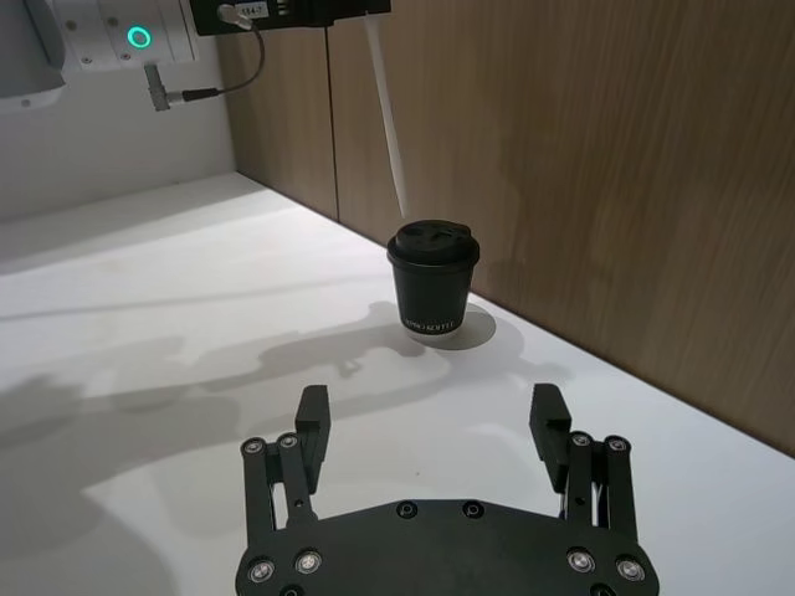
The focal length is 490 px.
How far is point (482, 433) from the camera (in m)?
0.399
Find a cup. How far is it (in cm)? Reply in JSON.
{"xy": [432, 279], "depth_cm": 44.8}
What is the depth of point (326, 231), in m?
0.744
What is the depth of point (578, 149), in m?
0.418
